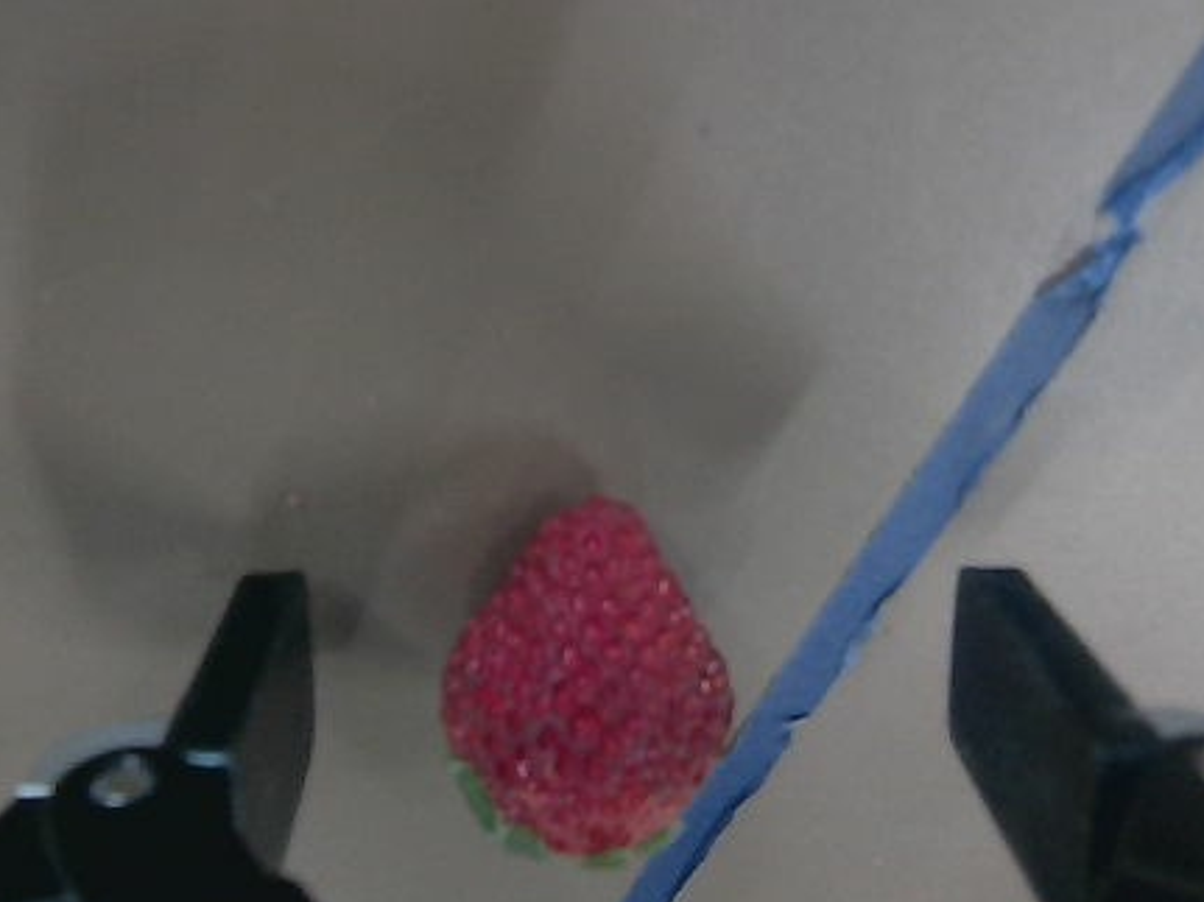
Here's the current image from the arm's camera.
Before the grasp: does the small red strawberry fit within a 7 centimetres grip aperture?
Yes.
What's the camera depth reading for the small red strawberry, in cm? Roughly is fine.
Approx. 13 centimetres.
